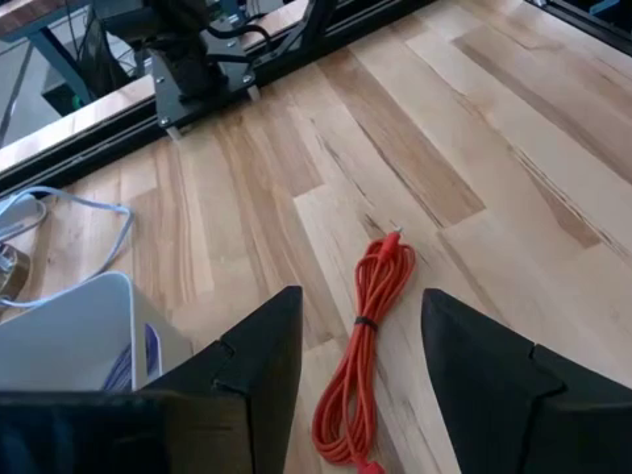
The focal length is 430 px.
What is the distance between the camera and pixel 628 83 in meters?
0.340

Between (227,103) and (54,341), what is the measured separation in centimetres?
32.6

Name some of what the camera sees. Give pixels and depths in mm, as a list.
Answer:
- red coil [368,331]: 274 mm

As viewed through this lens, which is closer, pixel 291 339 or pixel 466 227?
pixel 291 339

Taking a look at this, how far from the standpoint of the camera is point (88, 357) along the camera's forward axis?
32.1 cm

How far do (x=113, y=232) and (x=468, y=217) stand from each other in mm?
353

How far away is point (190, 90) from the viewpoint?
1.672 feet

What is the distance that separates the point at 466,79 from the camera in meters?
0.411

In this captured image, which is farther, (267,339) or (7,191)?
(7,191)

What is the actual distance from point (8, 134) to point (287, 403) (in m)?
3.665

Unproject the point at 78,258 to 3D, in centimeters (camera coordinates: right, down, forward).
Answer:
(-24.5, 2.3, 44.5)

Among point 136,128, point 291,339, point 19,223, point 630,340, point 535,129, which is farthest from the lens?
point 136,128

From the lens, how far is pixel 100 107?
0.635m

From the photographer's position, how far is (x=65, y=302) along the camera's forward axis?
0.954 ft

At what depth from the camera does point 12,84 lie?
344.2cm

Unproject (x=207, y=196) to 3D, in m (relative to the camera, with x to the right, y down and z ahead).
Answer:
(-0.110, -0.040, 0.435)

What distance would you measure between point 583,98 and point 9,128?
3.664 m

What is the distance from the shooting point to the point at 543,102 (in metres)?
0.360
